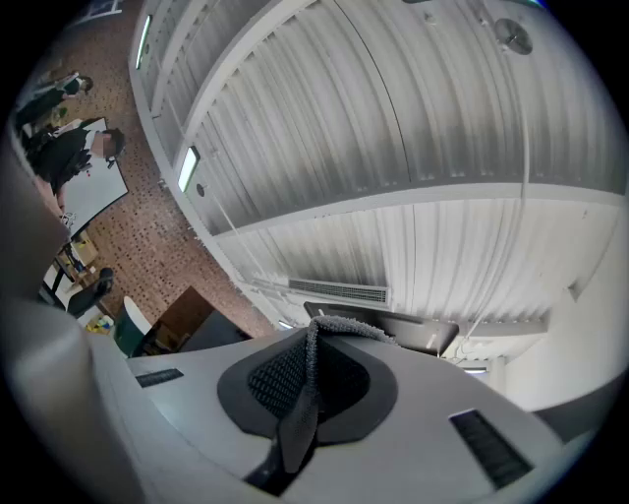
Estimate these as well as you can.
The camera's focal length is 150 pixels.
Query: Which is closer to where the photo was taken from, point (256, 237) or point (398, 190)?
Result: Point (398, 190), I think.
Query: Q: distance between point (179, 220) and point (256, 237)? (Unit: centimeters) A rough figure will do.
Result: ~183 centimeters
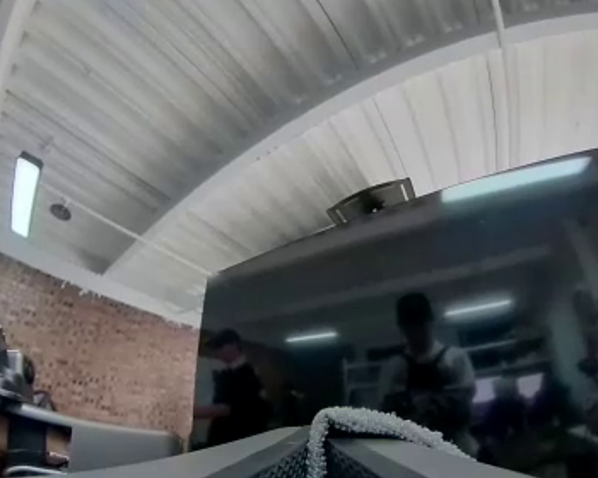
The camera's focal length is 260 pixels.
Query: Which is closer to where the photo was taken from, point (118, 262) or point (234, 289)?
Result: Point (234, 289), I think.
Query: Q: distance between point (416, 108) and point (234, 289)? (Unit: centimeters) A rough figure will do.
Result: ~173 centimeters
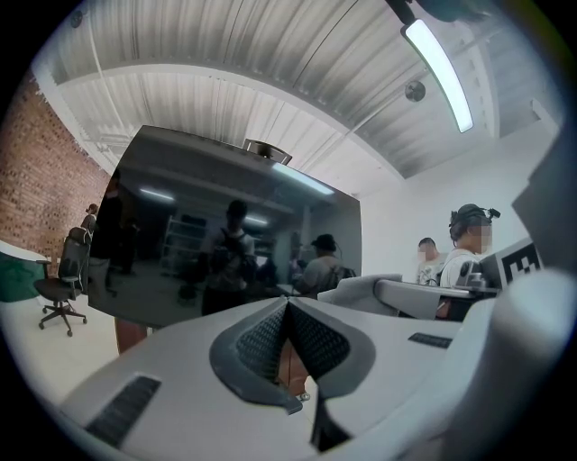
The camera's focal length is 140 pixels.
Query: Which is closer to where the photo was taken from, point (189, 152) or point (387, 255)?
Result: Point (189, 152), I think.
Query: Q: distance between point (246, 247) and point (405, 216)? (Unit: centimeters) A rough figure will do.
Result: ~263 centimeters
